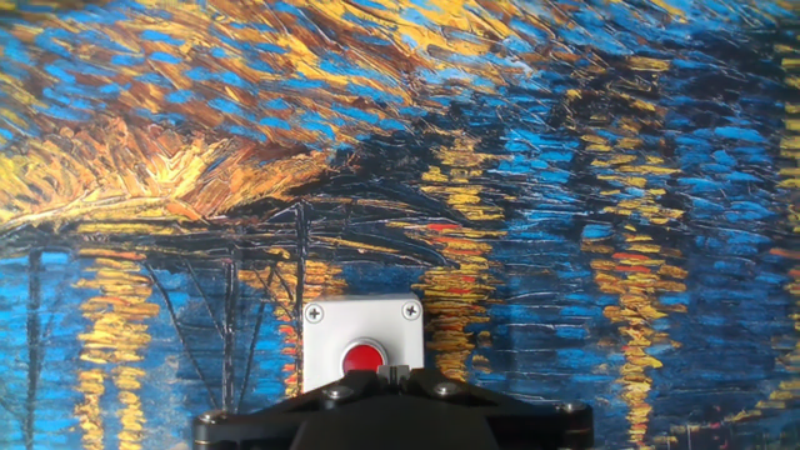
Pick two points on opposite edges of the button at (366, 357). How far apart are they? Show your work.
True size ~ 2.1 cm
Opposite edges: (344, 359), (382, 356)
Apparent size = sqrt((382 - 344)**2 + (359 - 356)**2) = 38 px
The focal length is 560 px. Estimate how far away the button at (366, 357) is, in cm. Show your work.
Depth = focal length * true size / apparent size = 560 * 2.1 / 38 = 30.9 cm
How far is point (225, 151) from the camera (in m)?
0.401
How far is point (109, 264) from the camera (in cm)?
39.5
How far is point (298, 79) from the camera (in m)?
0.405
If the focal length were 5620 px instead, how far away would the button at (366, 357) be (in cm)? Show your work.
Depth = focal length * true size / apparent size = 5620 * 2.1 / 38 = 310.6 cm
